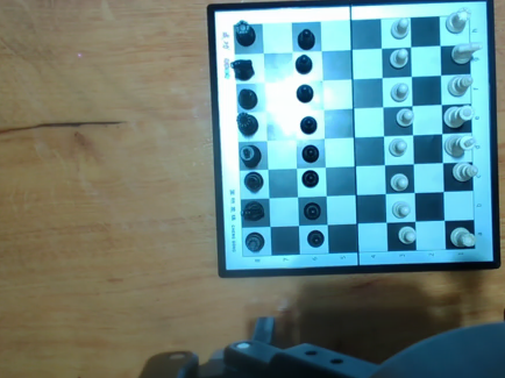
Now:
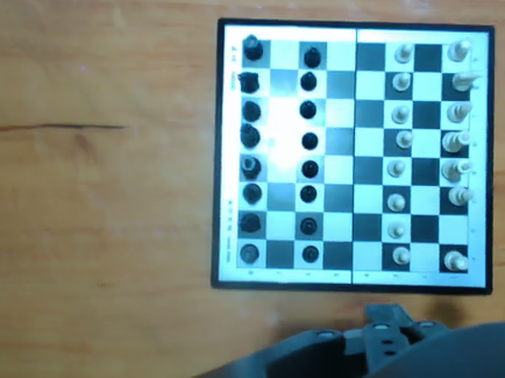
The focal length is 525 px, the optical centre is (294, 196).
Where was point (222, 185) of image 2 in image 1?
[223, 175]
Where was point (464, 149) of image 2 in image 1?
[467, 124]
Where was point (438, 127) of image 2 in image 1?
[439, 102]
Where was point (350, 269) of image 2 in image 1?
[356, 251]
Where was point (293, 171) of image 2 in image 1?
[294, 157]
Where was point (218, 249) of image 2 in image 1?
[223, 239]
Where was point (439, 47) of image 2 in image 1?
[436, 19]
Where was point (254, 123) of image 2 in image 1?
[251, 111]
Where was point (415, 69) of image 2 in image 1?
[413, 44]
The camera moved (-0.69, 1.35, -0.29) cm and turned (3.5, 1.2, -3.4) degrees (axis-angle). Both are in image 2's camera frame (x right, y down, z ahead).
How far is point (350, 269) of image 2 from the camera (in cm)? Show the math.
In image 1: (356, 251)
Lens distortion: small
Corrected for the turn = (356, 251) rotated by (-3.5, -1.2, 3.4) degrees = (341, 287)
Parallax in y = 287 − 269 = 18 px
Pixels from centre = 287 − 196 = 91 px
Depth = (focal length × move down − pixels from centre × move ahead) ÷ parallax = (525 × 1.35 − 91 × (-0.29)) ÷ 18 = (708.75 − (-26.39)) ÷ 18 = 735.14 ÷ 18 = 40.8 cm
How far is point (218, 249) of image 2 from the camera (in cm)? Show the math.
In image 1: (223, 239)
Lens distortion: small
Corrected for the turn = (223, 239) rotated by (-3.5, -1.2, 3.4) degrees = (208, 267)
Parallax in y = 267 − 249 = 18 px
Pixels from centre = 267 − 196 = 71 px
Depth = (focal length × move down − pixels from centre × move ahead) ÷ parallax = (525 × 1.35 − 71 × (-0.29)) ÷ 18 = (708.75 − (-20.59)) ÷ 18 = 729.34 ÷ 18 = 40.5 cm
